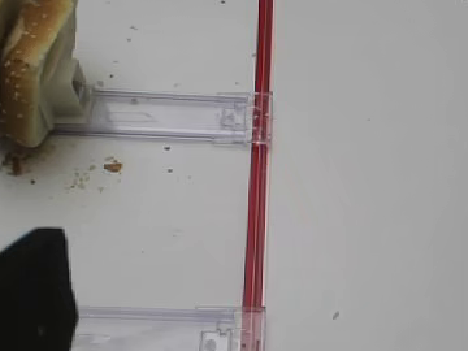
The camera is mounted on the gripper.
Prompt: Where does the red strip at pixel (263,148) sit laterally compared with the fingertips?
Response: 1.5 centimetres to the left.

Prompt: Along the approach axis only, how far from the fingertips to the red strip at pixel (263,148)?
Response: 25.8 centimetres.

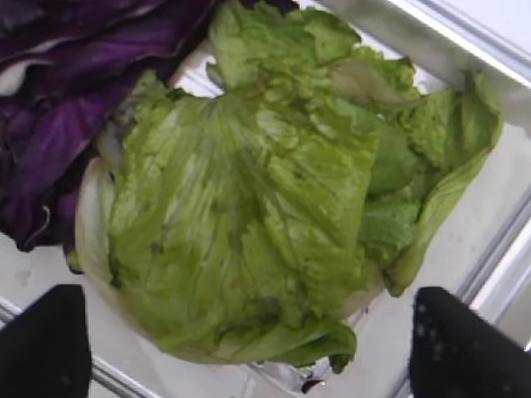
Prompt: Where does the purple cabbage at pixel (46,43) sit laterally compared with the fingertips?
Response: 6.1 centimetres to the left.

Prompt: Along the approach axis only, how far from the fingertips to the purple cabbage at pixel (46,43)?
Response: 8.0 centimetres.

